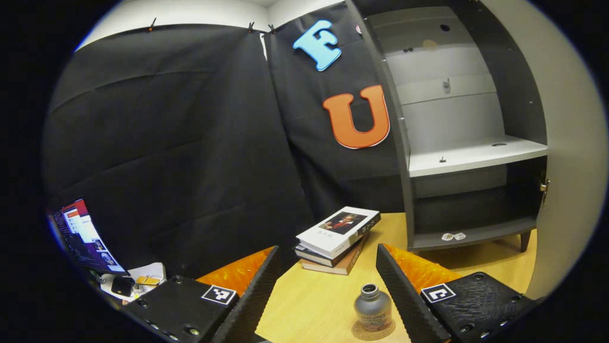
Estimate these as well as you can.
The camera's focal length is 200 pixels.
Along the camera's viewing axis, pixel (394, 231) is 61.6 cm out.
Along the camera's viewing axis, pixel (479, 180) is 41.5 cm out.
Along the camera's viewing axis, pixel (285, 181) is 95.2 cm out.
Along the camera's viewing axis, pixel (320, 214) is 101.6 cm out.
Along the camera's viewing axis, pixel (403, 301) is 7.2 cm out.
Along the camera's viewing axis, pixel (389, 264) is 10.6 cm out.
